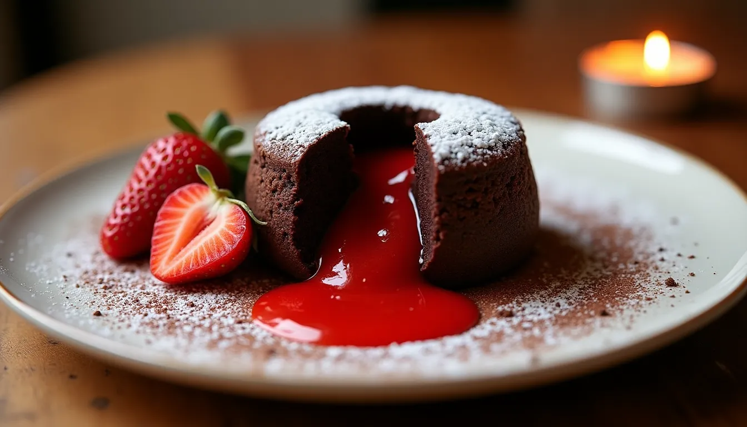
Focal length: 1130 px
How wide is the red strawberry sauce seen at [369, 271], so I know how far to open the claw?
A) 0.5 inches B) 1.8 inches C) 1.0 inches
B) 1.8 inches
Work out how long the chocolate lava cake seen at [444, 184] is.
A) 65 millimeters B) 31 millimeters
A) 65 millimeters
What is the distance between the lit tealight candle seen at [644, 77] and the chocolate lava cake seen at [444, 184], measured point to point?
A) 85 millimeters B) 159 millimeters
B) 159 millimeters
